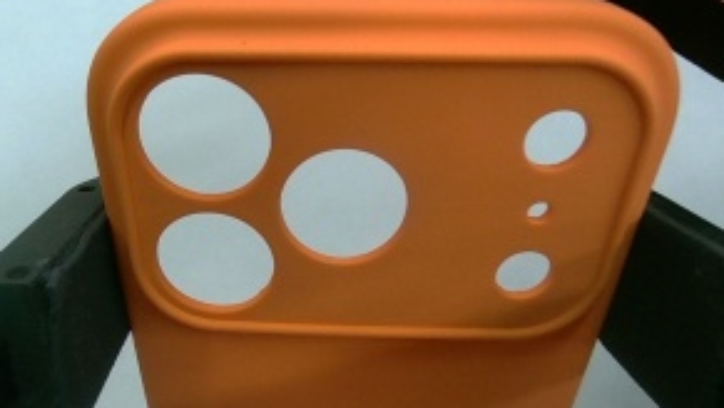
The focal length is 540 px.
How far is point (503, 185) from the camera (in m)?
0.07
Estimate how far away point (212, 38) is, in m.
0.07
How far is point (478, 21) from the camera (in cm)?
6.5
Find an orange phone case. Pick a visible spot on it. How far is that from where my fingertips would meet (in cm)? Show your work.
Where the fingertips would meet: pixel (344, 203), depth ≈ 11.2 cm
Orange phone case: pixel (386, 376), depth ≈ 9.0 cm
Ahead = object depth − fingertip depth = 9.0 − 11.2 = -2.2 cm
Right of the fingertips ≈ 0.5 cm
Down from the fingertips ≈ 2.8 cm
Total distance = √(ahead² + right² + down²) = √((-2.2)² + 0.5² + 2.8²) = 3.6 cm
